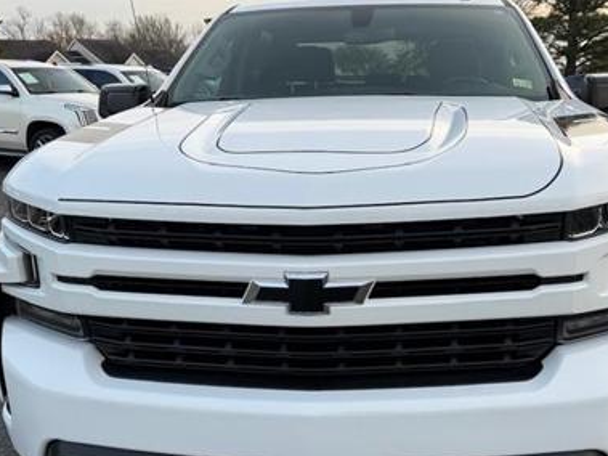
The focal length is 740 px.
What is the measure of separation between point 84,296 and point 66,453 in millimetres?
406

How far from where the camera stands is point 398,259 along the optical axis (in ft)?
5.82

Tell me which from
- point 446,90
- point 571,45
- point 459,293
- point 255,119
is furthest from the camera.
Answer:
point 571,45

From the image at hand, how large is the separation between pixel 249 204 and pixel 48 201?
582mm

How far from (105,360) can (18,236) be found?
0.45m

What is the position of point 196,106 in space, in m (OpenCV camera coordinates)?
(-0.43, -0.49, 3.04)

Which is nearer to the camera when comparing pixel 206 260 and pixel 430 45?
pixel 206 260

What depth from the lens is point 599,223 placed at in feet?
6.00

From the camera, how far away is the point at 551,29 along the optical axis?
2946cm

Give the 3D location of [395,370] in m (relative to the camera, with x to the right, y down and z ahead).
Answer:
(0.23, 0.36, 1.85)

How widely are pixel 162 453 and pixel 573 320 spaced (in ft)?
3.55

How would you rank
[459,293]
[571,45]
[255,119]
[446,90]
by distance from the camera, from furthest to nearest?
[571,45]
[446,90]
[255,119]
[459,293]

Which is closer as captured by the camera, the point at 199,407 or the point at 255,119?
the point at 199,407

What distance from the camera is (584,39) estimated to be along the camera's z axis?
2934cm

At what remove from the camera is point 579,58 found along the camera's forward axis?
29.6 m

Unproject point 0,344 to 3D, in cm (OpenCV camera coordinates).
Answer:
(-87, 34, 221)

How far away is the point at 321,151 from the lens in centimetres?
203

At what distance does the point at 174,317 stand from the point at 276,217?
15.0 inches

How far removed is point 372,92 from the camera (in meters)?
3.05

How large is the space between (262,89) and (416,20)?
851 mm

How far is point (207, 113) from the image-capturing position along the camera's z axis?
9.18 ft

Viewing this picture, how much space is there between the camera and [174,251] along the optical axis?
6.25ft

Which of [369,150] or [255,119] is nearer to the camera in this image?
[369,150]
